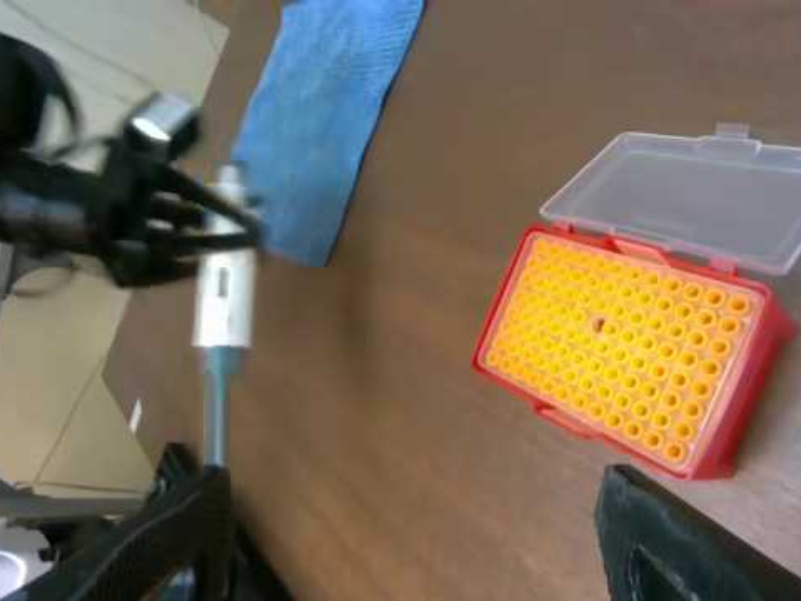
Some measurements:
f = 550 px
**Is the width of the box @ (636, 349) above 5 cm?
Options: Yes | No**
Yes

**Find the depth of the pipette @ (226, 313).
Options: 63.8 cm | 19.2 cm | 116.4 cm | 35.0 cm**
35.0 cm

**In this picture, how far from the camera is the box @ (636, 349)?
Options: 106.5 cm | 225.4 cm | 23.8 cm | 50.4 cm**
23.8 cm

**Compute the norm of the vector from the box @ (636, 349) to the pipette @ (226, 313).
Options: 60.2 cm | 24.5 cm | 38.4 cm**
24.5 cm

